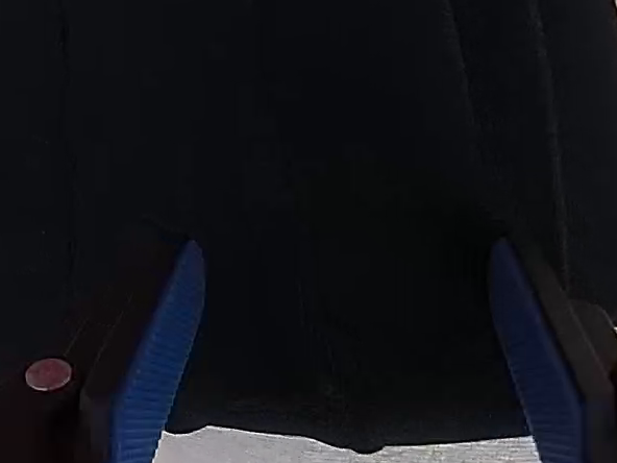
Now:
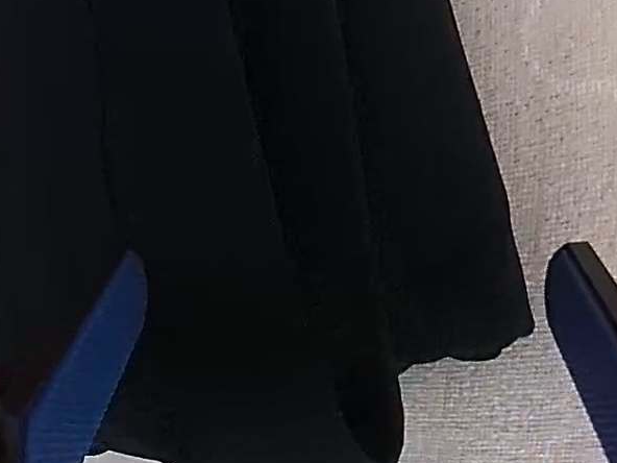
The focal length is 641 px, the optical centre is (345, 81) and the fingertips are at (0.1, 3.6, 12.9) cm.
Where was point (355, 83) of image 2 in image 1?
[541, 50]
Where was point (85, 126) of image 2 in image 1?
[234, 70]
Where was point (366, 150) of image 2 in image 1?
[548, 115]
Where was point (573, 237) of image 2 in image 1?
out of view
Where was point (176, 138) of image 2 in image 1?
[360, 87]
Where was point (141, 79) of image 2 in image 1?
[317, 23]
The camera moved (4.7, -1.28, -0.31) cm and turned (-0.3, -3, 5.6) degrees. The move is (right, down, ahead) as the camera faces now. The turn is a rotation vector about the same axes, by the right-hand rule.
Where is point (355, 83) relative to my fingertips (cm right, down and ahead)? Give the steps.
Match in image 1: (541, 50)
Lens distortion: small
Without the rotation = (541, 50) rotated by (0.3, 3, -5.6) degrees = (574, 25)
Parallax in x = 574 − 355 = 219 px
Pixels from centre = 574 − 345 = 229 px
Depth = (focal length × move right − pixels from centre × move ahead) ÷ parallax = (641 × 4.7 − 229 × (-0.31)) ÷ 219 = (3012.7 − (-70.99)) ÷ 219 = 3083.69 ÷ 219 = 14.1 cm
Right of the camera = (x − centre x) × depth ÷ focal length = (355 − 345) × 14.1 ÷ 641 = 0.2 cm
Down from the camera = (y − centre y) × depth ÷ focal length = (83 − 81) × 14.1 ÷ 641 = 0.0 cm
Offset = (right, down, depth) − fingertips = (0.2, 0.0, 14.1) − (0.1, 3.6, 12.9) = (0.1, -3.6, 1.2) cm
Between the fingers? no
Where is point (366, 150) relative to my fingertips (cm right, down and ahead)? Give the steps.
Match in image 1: (548, 115)
Lens distortion: small
Without the rotation = (548, 115) rotated by (0.3, 3, -5.6) degrees = (588, 90)
Parallax in x = 588 − 366 = 222 px
Pixels from centre = 588 − 345 = 243 px
Depth = (focal length × move right − pixels from centre × move ahead) ÷ parallax = (641 × 4.7 − 243 × (-0.31)) ÷ 222 = (3012.7 − (-75.33)) ÷ 222 = 3088.03 ÷ 222 = 13.9 cm
Right of the camera = (x − centre x) × depth ÷ focal length = (366 − 345) × 13.9 ÷ 641 = 0.5 cm
Down from the camera = (y − centre y) × depth ÷ focal length = (150 − 81) × 13.9 ÷ 641 = 1.5 cm
Offset = (right, down, depth) − fingertips = (0.5, 1.5, 13.9) − (0.1, 3.6, 12.9) = (0.4, -2.1, 1.0) cm
Between the fingers? no
